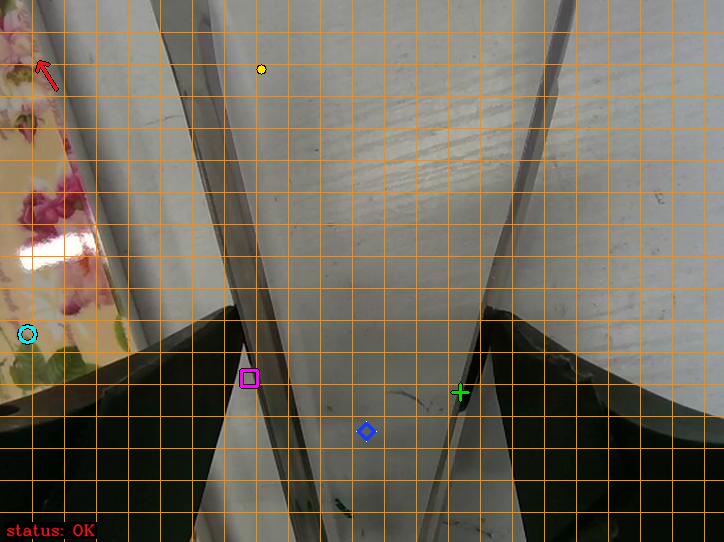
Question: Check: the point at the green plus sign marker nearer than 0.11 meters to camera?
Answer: no

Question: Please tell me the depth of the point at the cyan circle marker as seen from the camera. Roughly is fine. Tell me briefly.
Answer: 0.19 meters or so.

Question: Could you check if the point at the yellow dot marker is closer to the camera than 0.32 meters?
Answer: yes

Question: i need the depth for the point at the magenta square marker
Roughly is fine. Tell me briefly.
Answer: Roughly 0.17 meters from the viewpoint.

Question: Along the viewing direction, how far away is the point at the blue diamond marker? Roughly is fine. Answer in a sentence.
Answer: I'd say 0.17 meters.

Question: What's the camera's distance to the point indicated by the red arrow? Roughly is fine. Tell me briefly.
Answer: 0.15 meters or so.

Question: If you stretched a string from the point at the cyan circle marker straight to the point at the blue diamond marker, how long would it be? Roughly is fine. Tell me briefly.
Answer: 0.12 meters

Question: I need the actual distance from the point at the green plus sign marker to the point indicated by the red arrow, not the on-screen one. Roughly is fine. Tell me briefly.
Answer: 0.16 meters

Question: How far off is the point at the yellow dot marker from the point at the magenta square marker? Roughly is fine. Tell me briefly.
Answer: roughly 0.10 meters

